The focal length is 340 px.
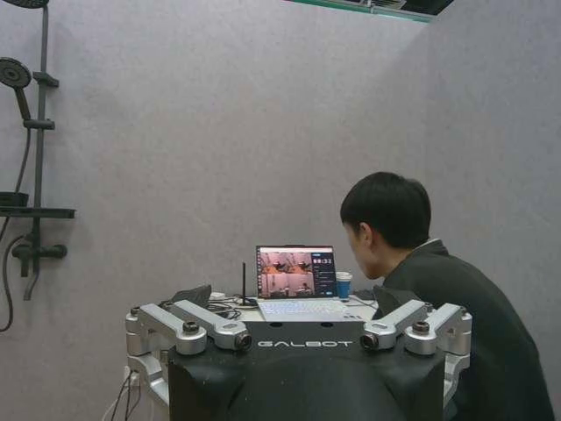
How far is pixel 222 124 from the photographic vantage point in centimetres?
158.1

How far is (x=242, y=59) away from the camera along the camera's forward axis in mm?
1602

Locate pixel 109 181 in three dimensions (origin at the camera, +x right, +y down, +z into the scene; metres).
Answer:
(-0.728, -0.133, 1.483)

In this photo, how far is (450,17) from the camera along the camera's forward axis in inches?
63.88

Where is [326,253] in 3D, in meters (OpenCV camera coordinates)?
(0.217, 0.180, 1.499)

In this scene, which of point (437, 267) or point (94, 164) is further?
point (94, 164)

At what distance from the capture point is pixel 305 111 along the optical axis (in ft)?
5.446

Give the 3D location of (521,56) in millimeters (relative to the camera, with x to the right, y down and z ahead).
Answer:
(899, -569, 1249)

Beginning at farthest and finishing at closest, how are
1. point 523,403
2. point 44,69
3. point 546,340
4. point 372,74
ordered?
1. point 372,74
2. point 44,69
3. point 546,340
4. point 523,403

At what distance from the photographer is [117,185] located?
1.489 m

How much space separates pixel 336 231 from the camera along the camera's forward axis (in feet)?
5.526

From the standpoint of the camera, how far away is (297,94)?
165.3 cm

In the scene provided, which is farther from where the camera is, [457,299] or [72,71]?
[72,71]

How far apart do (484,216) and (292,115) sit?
0.947m

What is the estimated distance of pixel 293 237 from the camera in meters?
1.643

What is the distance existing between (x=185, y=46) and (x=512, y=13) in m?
1.334

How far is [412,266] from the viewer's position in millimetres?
682

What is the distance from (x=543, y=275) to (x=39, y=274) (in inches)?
74.21

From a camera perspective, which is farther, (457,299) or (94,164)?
(94,164)

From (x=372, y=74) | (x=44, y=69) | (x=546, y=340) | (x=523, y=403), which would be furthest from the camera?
(x=372, y=74)

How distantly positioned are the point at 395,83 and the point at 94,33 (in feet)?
4.708

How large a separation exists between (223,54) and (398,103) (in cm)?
90.3

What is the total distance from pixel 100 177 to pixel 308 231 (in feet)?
3.173
